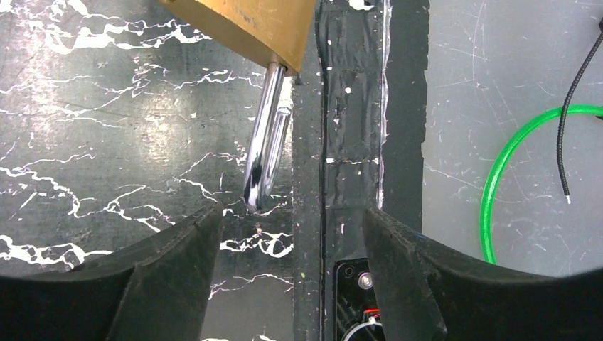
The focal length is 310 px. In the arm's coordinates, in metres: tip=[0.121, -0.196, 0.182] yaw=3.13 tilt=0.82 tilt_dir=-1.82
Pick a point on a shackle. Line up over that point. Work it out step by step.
Shackle: pixel (264, 145)
Spot straight below the gripper: (251, 177)
Gap right in the picture ≈ -0.016 m (as if seen from straight overhead; perspective puts the point's pixel right of the landing spot)
Gap up in the picture ≈ 0.032 m
Picture right, in the arm's axes = (cos(yaw), sin(yaw)) = (cos(3.13), sin(3.13)) = (-1.000, 0.012)
Picture up, in the arm's axes = (-sin(yaw), cos(yaw)) = (-0.012, -1.000)
Move = gap right * picture right + gap up * picture up = -0.016 * (-1.000, 0.012) + 0.032 * (-0.012, -1.000) = (0.016, -0.032) m
New position = tip + move = (0.121, -0.196) + (0.016, -0.032) = (0.137, -0.228) m
Distance to move = sqrt(0.016^2 + (-0.032)^2) = 0.036 m
Already lined up (within 0.02 m)? 0.036 >= 0.02, so no
